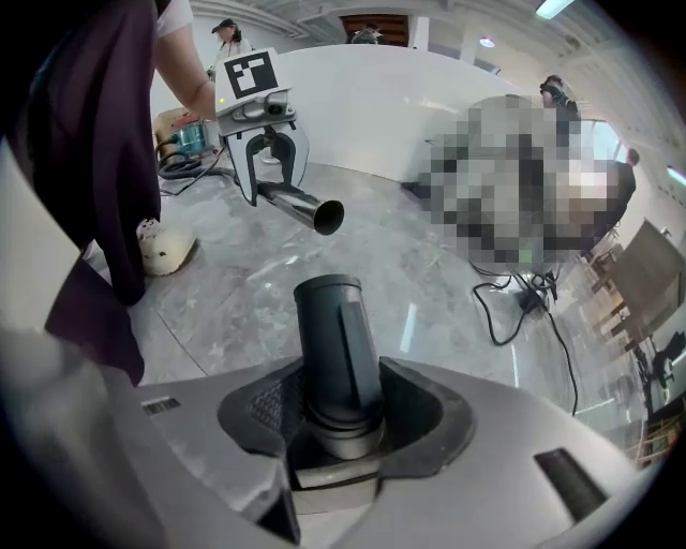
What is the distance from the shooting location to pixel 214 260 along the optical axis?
249 mm

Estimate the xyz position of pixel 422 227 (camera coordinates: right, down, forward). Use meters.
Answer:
(0.207, -0.128, 0.400)

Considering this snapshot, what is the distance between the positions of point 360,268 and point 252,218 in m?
0.285

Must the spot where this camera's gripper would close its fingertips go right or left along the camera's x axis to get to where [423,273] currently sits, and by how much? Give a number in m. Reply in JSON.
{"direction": "right", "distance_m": 0.153}

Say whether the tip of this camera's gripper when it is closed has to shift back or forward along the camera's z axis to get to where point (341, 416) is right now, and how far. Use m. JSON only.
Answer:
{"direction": "back", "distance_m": 0.037}

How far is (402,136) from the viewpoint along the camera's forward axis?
519mm

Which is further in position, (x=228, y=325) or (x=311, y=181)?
(x=311, y=181)

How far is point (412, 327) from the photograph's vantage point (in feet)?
0.692

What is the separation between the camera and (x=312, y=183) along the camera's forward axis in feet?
1.679

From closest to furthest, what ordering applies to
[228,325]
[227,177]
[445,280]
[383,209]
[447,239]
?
[228,325]
[445,280]
[447,239]
[383,209]
[227,177]

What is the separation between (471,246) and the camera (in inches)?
14.90

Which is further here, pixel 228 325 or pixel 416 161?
pixel 416 161

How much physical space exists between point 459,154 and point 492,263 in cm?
30.0

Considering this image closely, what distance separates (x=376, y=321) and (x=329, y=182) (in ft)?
1.702

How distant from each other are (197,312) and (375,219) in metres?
0.409

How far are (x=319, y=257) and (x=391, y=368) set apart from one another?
221 mm

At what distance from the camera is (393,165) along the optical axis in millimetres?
613

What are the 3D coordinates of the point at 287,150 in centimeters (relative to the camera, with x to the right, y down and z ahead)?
(-8.0, -17.5, 18.7)

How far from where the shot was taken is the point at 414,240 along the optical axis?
1.152 feet

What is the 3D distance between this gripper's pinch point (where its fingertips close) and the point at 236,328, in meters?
0.153

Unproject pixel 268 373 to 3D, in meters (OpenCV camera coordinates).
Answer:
(-0.042, 0.053, 0.075)

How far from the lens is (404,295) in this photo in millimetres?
246

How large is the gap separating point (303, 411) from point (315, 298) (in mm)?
70

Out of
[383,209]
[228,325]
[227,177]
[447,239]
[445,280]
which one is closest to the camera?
[228,325]

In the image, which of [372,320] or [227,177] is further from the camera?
[227,177]

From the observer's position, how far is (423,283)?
0.267 meters

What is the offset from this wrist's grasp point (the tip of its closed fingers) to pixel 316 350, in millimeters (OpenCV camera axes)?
(-9, -10, -18)
